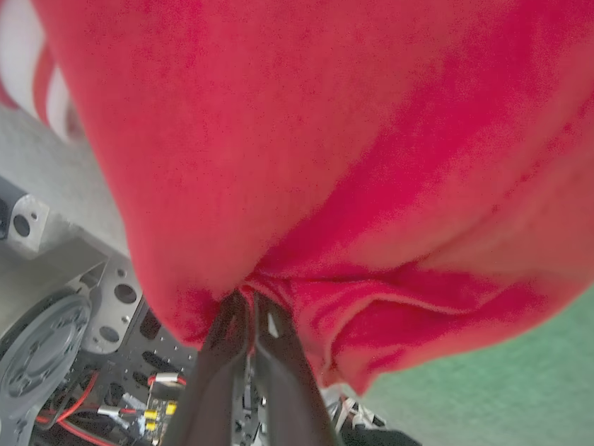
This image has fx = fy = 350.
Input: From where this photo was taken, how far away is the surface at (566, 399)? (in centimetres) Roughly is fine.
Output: 11 cm, roughly.
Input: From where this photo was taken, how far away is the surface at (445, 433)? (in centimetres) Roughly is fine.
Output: 13 cm, roughly.
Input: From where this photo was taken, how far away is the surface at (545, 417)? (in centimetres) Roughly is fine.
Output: 12 cm, roughly.
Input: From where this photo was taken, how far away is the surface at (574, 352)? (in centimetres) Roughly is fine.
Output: 11 cm, roughly.
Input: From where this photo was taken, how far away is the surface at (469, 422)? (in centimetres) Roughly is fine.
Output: 13 cm, roughly.
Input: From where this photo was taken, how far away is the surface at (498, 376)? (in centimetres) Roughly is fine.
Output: 12 cm, roughly.
